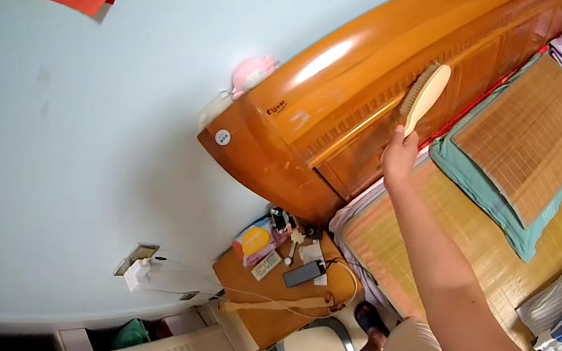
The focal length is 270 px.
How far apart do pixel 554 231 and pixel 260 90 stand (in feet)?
2.985

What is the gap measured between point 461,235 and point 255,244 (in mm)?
634

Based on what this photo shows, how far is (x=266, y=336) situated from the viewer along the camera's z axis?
2.726 ft

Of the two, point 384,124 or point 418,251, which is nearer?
point 418,251

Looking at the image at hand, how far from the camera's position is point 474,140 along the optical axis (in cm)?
60.2

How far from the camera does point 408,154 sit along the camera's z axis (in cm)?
42.0

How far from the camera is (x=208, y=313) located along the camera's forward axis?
1341mm

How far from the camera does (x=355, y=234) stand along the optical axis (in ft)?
2.425

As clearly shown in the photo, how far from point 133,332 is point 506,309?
1399 mm

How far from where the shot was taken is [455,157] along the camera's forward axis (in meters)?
0.636

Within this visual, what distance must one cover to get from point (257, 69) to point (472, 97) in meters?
0.648

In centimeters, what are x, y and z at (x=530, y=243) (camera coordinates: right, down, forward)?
(68.8, 18.7, 50.2)

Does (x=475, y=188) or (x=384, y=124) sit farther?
(x=475, y=188)

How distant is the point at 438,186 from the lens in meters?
0.690

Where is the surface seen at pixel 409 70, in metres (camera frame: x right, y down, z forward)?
(0.232, -0.203, 0.442)

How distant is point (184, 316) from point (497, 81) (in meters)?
1.761

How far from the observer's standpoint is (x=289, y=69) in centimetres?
41.1

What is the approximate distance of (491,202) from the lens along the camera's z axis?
0.578 m

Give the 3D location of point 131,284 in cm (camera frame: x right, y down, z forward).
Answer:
(-43.1, 28.1, 62.3)

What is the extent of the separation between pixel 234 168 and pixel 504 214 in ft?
2.288
